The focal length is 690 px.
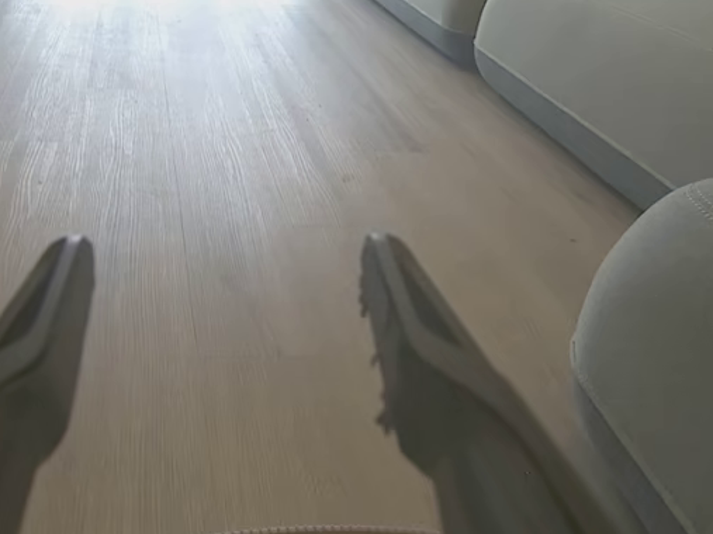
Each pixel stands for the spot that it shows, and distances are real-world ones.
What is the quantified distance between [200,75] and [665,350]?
4.102ft

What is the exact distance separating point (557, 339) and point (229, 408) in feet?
1.520

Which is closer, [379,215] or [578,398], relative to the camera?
[578,398]

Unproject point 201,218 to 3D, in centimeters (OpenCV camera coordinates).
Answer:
(-24.7, -7.6, 108.2)

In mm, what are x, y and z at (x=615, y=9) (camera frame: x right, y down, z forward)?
(476, -479, 1305)

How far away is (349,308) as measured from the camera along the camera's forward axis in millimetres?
964

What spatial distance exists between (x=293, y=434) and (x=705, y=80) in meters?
0.835

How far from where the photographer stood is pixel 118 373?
0.791 meters

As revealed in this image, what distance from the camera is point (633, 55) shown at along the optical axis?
1.238m

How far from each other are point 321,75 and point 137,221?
32.01 inches

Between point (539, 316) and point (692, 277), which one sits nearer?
point (692, 277)

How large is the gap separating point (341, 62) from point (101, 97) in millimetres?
667

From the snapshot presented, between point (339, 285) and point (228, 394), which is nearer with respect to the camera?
point (228, 394)

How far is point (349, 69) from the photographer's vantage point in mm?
1765

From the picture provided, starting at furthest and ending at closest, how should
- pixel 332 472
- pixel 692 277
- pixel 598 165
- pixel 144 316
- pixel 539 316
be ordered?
pixel 598 165
pixel 539 316
pixel 144 316
pixel 332 472
pixel 692 277

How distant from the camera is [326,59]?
5.901 ft

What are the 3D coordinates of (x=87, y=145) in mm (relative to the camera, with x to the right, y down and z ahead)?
(-501, -224, 1221)

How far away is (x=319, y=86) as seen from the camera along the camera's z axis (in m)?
1.631

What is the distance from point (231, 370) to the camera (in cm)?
82.8

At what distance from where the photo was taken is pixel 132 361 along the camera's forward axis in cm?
81.0

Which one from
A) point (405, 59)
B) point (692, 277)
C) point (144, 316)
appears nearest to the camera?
point (692, 277)

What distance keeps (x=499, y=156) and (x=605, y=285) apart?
76.6 centimetres

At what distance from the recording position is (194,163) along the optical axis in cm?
122.6
